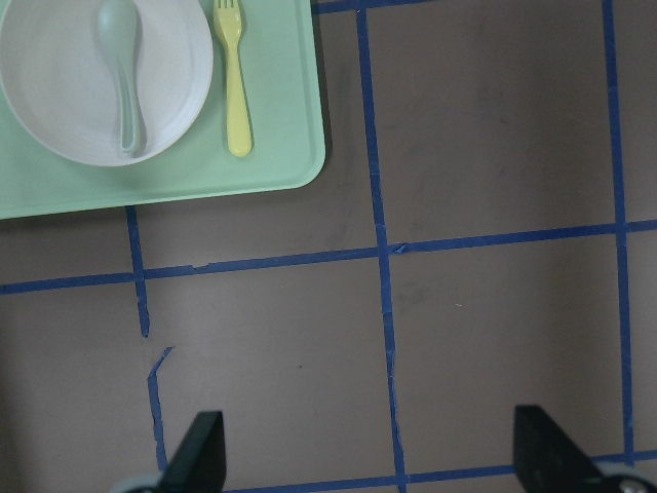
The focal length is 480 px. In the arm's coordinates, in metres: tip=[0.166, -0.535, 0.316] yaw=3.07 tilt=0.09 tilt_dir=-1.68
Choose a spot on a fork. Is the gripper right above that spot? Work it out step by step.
Fork: at (240, 148)
Where the gripper would land: (345, 300)
Offset right in the picture ~ -0.097 m
Offset up in the picture ~ 0.151 m
Picture right, in the arm's axes = (cos(yaw), sin(yaw)) = (cos(3.07), sin(3.07)) = (-0.997, 0.072)
Picture up, in the arm's axes = (-sin(yaw), cos(yaw)) = (-0.072, -0.997)
Move = offset right * picture right + offset up * picture up = -0.097 * (-0.997, 0.072) + 0.151 * (-0.072, -0.997) = (0.086, -0.158) m
Goal = tip + move = (0.166, -0.535) + (0.086, -0.158) = (0.252, -0.693) m
Length of the move = sqrt(0.086**2 + (-0.158)**2) = 0.180 m
Lined up (within 0.02 m)? 0.180 >= 0.02, so no
